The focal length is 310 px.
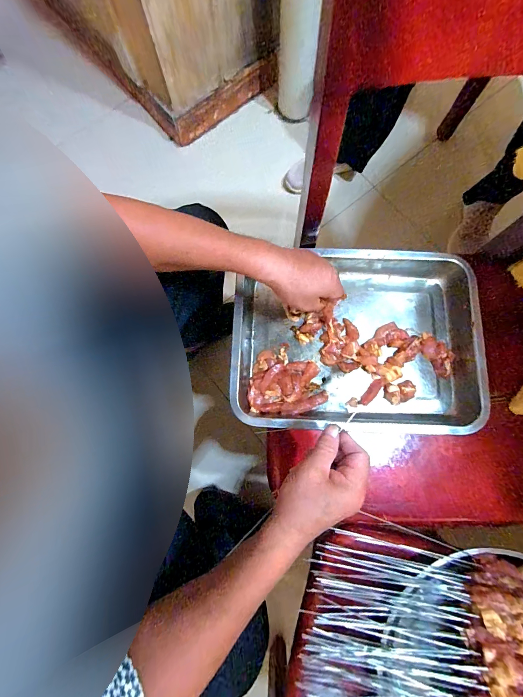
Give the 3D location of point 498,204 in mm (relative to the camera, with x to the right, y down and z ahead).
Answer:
(668, -407, 860)

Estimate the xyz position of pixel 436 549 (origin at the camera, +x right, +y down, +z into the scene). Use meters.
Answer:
(0.230, 0.266, 0.402)

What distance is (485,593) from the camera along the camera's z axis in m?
0.37

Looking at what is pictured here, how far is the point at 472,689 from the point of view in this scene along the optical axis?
1.142 ft

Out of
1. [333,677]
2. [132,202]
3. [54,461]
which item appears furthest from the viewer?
[54,461]

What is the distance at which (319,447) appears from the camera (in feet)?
1.04

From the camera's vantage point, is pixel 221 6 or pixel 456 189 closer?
pixel 221 6

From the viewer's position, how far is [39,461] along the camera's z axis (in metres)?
0.49

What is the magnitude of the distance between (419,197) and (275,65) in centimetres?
66.8

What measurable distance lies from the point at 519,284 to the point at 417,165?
30.68 inches

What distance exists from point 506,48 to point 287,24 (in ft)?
3.33

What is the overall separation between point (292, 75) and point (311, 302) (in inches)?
42.92

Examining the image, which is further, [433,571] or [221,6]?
[221,6]

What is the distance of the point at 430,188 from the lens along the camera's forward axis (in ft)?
3.40

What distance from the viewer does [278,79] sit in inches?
40.64

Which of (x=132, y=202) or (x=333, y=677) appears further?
(x=333, y=677)

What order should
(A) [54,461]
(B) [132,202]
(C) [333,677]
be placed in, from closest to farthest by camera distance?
1. (B) [132,202]
2. (C) [333,677]
3. (A) [54,461]

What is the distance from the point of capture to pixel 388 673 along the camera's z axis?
0.37m

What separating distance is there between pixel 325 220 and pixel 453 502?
34.16 inches

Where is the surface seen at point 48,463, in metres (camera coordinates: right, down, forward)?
(-0.343, 0.185, 0.491)

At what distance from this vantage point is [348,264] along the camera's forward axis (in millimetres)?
470

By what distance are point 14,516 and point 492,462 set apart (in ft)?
2.29

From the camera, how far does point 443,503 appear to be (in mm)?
422
